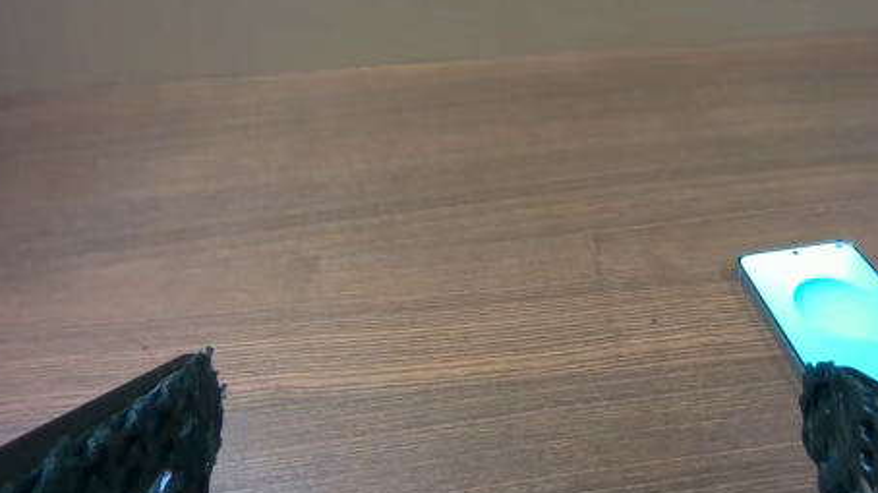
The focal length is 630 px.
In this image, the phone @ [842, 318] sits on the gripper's right.
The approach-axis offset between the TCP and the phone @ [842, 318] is 17.1 centimeters.
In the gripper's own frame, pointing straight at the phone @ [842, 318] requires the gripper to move down.
